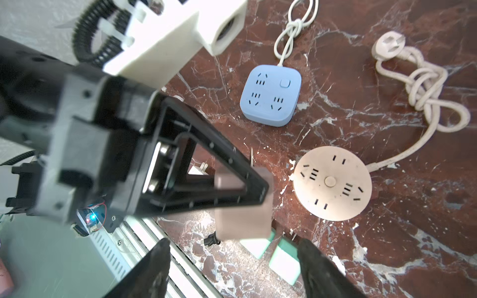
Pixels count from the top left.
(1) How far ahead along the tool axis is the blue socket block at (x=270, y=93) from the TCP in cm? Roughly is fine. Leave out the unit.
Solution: 25
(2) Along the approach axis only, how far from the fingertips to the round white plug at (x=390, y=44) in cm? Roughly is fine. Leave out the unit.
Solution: 24
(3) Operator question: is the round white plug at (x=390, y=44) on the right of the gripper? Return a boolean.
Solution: True
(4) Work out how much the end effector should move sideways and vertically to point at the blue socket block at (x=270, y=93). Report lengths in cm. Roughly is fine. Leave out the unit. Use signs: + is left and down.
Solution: -7, -4
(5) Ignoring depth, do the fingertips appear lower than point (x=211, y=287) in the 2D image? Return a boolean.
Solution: False
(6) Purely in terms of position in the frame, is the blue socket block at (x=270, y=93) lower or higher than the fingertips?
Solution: Higher
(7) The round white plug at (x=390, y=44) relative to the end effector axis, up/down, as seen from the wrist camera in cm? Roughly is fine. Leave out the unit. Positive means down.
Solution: -11
